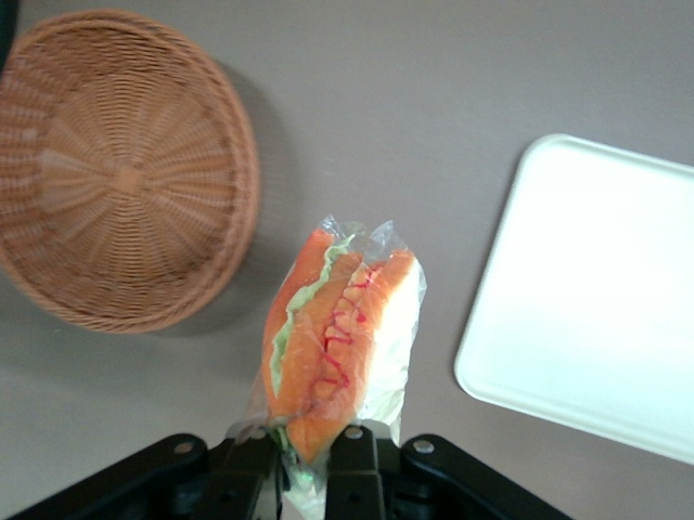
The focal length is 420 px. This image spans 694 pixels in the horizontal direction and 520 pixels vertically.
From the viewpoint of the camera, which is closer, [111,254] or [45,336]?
[111,254]

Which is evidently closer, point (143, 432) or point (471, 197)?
point (471, 197)

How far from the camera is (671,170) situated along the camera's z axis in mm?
381

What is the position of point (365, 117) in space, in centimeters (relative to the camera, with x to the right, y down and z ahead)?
(1.5, -14.4, 40.7)

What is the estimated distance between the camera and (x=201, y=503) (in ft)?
0.275

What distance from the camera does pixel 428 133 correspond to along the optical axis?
403 millimetres

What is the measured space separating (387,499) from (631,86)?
0.427 m

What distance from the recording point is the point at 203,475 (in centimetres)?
10.6

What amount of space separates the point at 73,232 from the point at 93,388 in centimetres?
18.2

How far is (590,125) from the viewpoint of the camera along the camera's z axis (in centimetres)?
38.6

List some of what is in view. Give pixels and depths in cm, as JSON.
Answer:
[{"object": "sandwich", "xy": [338, 337], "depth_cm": 14.6}]

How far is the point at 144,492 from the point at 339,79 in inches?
15.28

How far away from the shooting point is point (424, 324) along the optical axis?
1.411 ft

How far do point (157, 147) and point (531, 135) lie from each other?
14.26 inches

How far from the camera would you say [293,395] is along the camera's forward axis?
128mm

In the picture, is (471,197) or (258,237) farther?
(258,237)

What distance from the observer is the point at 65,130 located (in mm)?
427

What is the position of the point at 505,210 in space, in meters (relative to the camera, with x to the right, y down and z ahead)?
(0.149, -0.053, 0.402)
